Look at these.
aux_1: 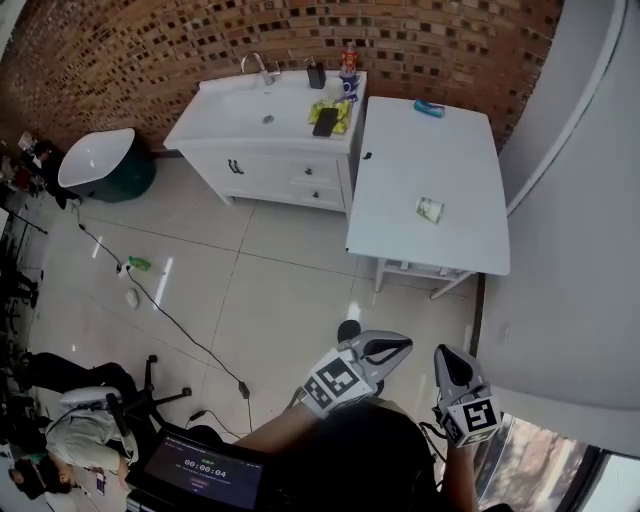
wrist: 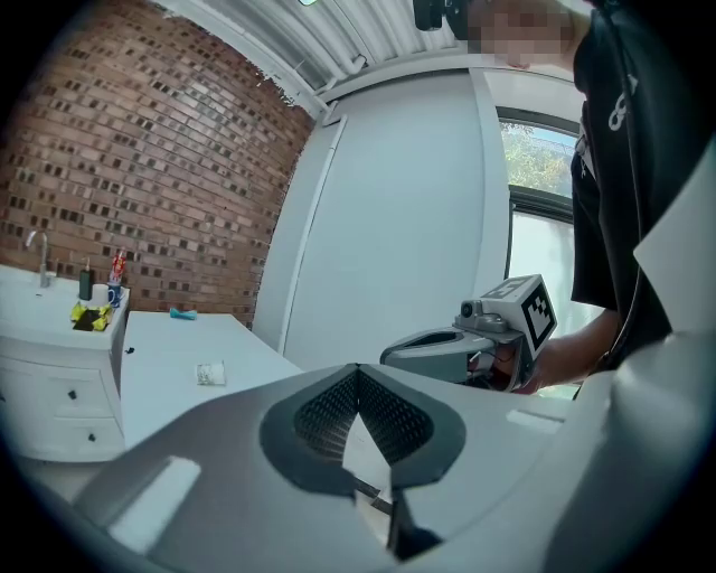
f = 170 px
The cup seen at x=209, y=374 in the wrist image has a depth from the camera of 35 cm.
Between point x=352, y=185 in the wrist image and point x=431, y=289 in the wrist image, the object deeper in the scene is point x=352, y=185 in the wrist image.
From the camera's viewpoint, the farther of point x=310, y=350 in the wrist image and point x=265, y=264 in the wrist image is point x=265, y=264 in the wrist image.
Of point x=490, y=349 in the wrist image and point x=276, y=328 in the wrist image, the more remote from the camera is point x=276, y=328 in the wrist image.
